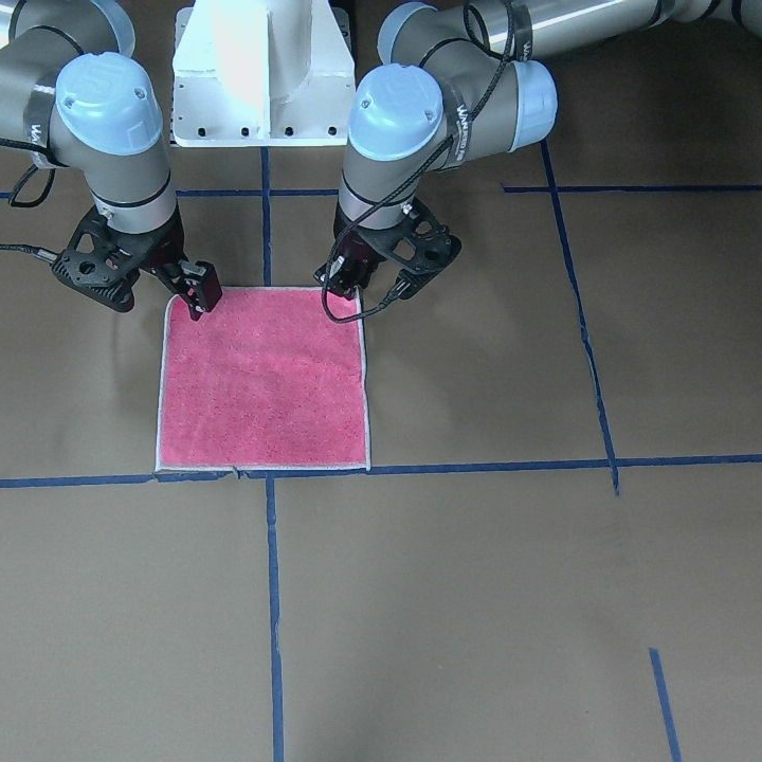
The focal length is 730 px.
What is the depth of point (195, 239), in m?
0.96
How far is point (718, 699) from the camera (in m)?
0.75
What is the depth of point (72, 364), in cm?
88.0
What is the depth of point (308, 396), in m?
0.87
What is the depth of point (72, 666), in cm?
74.6
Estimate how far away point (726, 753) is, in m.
0.73
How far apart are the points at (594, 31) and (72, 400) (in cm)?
70.2
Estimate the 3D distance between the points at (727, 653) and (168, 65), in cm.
104.0
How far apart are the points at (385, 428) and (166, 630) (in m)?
0.33
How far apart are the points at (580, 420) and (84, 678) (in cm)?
62.1
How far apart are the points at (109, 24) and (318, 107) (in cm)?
40.2
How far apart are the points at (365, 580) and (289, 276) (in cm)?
39.1
